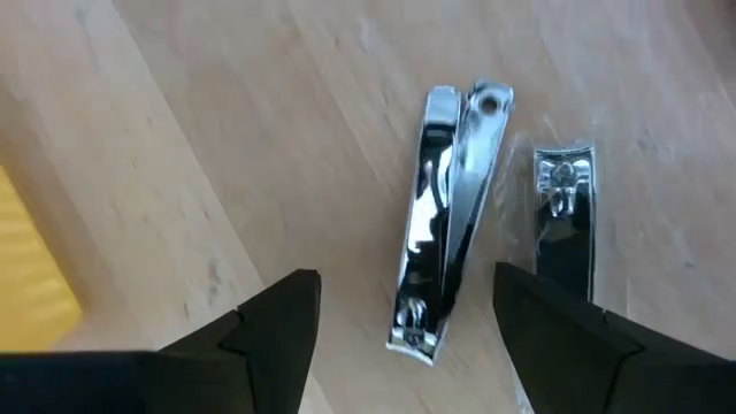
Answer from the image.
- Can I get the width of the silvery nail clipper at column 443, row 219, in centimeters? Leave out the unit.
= 1.9
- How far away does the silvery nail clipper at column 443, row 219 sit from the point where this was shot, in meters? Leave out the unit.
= 0.101
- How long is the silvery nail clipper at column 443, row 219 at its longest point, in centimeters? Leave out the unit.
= 7.7
